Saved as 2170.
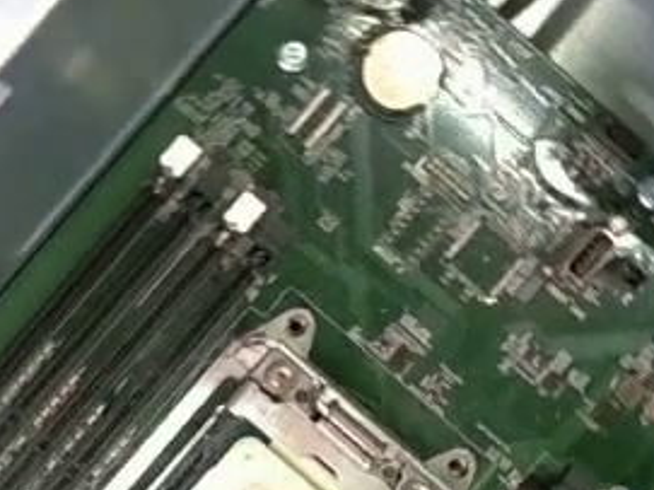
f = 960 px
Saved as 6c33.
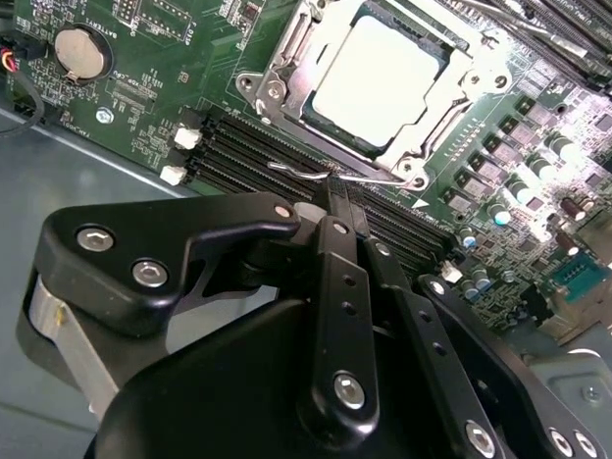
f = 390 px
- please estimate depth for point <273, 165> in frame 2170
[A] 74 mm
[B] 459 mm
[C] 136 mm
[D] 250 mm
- D
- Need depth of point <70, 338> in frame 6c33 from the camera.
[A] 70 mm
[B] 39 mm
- A
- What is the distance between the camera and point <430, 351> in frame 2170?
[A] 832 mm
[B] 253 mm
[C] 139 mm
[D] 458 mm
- B
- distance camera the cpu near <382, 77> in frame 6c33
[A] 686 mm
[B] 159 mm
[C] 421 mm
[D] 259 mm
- B
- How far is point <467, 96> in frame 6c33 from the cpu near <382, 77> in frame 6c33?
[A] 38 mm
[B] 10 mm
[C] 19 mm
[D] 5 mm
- A
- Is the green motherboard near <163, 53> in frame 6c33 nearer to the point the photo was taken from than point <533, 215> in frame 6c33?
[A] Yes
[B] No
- A
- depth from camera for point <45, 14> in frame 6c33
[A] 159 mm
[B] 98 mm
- A
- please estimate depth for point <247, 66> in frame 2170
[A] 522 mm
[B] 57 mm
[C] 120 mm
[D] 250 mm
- D
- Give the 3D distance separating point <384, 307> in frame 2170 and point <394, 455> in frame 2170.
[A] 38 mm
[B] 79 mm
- A
